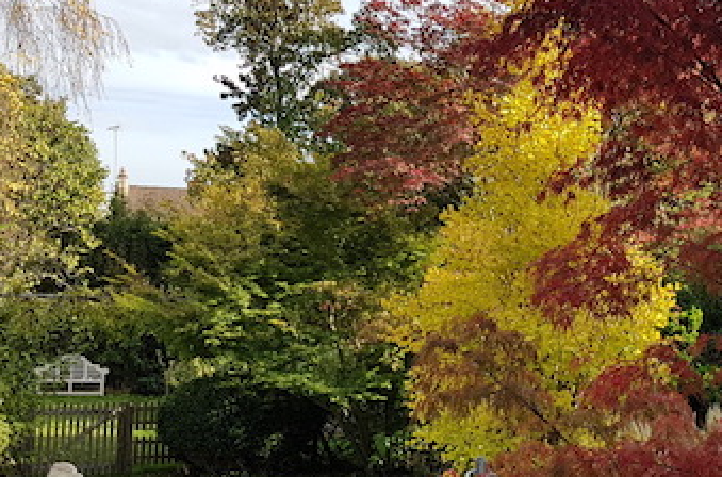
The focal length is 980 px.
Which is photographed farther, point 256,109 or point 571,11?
point 256,109

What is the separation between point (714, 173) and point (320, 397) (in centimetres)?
771

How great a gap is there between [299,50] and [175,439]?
8.79 meters

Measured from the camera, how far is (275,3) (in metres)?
17.3

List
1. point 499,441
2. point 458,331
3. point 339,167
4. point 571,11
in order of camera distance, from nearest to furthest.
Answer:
point 571,11, point 458,331, point 499,441, point 339,167

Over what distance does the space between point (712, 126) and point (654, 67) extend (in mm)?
242

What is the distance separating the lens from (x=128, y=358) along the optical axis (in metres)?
15.8

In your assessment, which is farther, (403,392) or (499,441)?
(403,392)

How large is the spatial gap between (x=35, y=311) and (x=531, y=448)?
7.79 metres

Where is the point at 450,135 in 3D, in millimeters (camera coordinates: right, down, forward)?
(778, -893, 8527)

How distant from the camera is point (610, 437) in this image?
10.3 ft

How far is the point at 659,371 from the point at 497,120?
10.5ft

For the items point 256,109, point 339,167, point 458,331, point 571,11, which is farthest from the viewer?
point 256,109

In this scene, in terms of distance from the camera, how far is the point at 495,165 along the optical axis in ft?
19.1

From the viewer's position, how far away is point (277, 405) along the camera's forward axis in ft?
35.3

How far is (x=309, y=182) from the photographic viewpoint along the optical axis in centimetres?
1011

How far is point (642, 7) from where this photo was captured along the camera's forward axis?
2725 mm

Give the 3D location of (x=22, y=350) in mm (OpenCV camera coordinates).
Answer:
(-3186, 1064, 9597)

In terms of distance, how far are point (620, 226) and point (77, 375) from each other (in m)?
14.2

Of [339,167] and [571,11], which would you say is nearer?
[571,11]

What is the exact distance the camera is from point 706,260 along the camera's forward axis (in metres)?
2.83

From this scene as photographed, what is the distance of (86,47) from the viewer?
17.5 ft

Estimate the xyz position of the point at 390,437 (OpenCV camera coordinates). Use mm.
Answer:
(312, 2069, 10169)
